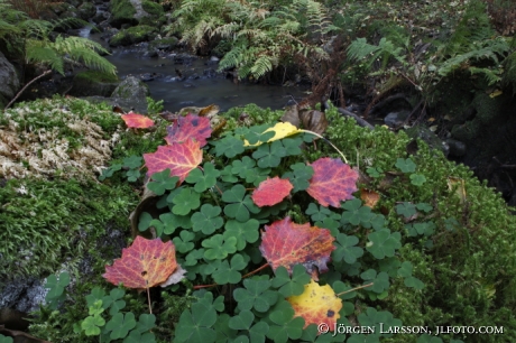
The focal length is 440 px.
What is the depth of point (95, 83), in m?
1.773
